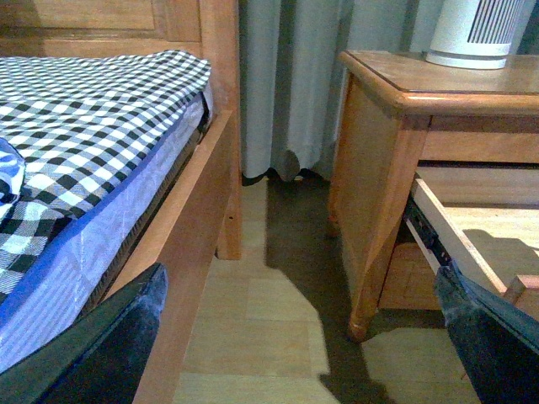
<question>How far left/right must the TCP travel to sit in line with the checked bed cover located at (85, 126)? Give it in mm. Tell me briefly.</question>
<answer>Probably 163 millimetres left.</answer>
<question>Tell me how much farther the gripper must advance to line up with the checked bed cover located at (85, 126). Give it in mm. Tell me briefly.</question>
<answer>Looks like 199 millimetres.</answer>
